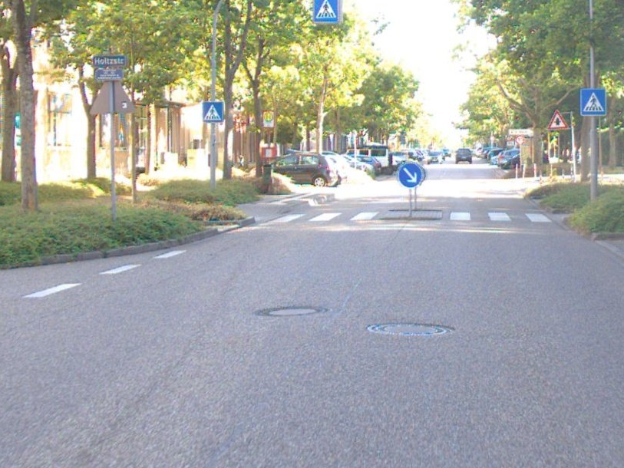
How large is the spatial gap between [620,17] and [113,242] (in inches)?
494

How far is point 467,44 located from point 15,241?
54.2 metres

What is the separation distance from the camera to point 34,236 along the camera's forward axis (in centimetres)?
2071

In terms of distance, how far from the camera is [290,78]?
63.4 metres

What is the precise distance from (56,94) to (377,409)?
49.6 meters

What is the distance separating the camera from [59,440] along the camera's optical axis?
705 cm

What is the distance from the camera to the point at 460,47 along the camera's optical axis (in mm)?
71320

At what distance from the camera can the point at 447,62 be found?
72.4 metres

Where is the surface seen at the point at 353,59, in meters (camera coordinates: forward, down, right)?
(63.05, -8.46, 2.09)

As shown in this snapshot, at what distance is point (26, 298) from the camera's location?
1467 centimetres

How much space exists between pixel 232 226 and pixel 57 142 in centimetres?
2956

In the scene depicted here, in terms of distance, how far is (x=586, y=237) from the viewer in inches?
920

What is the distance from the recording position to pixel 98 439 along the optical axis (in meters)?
7.01

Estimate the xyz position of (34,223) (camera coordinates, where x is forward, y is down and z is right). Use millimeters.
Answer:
(21546, -194, -4597)

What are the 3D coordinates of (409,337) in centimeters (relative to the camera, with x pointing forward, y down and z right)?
(1026, 81, 80)

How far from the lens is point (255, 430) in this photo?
7107 millimetres

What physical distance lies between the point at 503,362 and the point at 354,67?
5473 cm

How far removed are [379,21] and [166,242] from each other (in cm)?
5525
